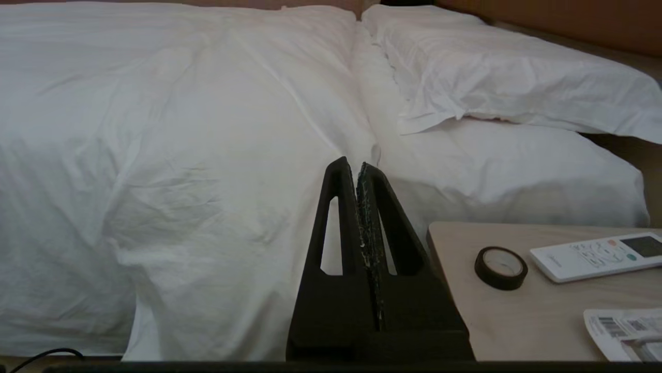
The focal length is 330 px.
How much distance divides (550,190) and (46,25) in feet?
4.660

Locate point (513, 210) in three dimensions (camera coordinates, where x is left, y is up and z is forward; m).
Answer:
(-0.278, -0.035, 0.509)

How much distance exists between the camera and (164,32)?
1061 mm

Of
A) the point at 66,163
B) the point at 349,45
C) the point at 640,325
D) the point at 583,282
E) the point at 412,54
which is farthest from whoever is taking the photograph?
the point at 349,45

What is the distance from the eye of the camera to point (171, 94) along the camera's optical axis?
515mm

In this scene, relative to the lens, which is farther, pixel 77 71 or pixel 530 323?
pixel 77 71

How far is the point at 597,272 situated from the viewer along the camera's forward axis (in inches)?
15.17

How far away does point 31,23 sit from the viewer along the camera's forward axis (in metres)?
1.064

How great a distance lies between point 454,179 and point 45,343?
761mm

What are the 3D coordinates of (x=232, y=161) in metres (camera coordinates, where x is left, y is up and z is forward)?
(0.127, 0.033, 0.426)

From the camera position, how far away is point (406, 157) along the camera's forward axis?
0.523m

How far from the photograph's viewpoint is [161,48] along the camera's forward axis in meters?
0.853

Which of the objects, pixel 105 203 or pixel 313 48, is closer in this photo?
pixel 105 203

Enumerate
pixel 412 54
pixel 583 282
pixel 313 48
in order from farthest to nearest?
pixel 412 54 → pixel 313 48 → pixel 583 282

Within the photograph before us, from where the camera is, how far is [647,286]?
383 mm

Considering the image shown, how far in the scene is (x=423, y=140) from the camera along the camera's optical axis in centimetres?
54.1

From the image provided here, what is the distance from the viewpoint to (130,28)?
1.110m

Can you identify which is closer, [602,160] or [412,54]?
[602,160]

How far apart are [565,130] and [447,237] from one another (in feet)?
1.153

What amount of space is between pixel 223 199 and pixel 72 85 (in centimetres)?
42.7

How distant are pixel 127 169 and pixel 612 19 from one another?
0.930 m

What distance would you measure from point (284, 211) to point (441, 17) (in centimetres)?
127.3

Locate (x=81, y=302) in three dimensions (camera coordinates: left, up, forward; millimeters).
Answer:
(418, -191, 554)
